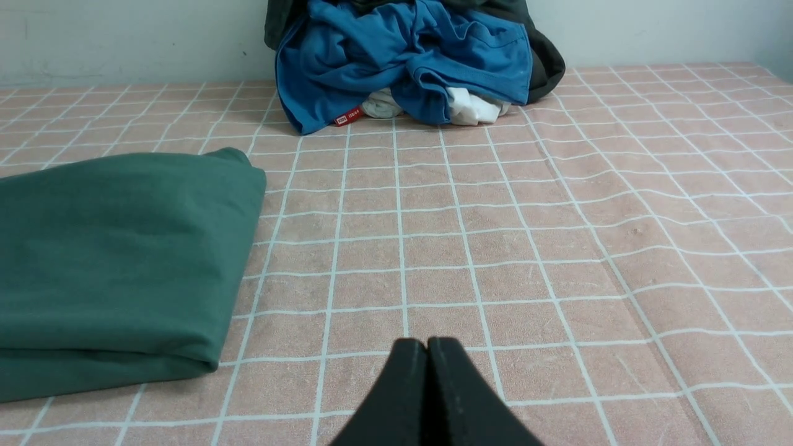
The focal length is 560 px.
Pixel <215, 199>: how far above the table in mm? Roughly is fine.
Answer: 42 mm
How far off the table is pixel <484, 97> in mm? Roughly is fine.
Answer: 24 mm
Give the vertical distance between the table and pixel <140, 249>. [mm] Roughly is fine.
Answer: 39 mm
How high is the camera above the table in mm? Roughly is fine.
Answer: 239 mm
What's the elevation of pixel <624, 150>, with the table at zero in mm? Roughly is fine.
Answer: 0 mm
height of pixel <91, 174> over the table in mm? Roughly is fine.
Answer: 62 mm
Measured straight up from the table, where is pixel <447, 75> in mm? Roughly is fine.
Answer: 52 mm
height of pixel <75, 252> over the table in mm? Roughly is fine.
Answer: 38 mm
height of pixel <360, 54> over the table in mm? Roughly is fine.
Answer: 75 mm
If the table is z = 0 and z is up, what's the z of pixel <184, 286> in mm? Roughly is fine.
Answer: 32 mm
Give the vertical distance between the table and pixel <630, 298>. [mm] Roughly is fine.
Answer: 0 mm
